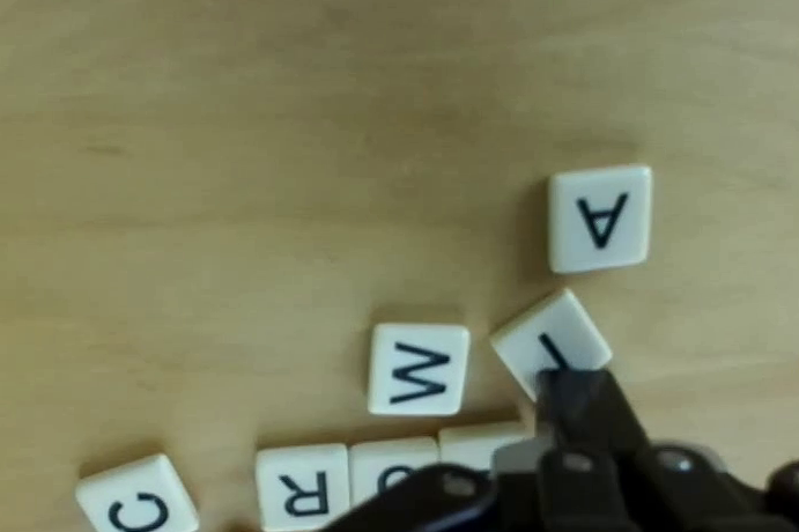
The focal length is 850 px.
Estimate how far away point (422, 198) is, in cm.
15.2
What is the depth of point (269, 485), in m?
0.171
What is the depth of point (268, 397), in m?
0.166
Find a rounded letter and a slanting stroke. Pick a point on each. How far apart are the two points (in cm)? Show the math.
Rounded letter: pixel (385, 459), depth ≈ 17.2 cm
Slanting stroke: pixel (545, 340), depth ≈ 16.6 cm
Offset across the image ≈ 4.0 cm
Depth offset = 17.2 - 16.6 = 0.6 cm
Straight-line distance = √(offset across the image² + depth offset²) = √(4.0² + 0.6²) = 4.0 cm
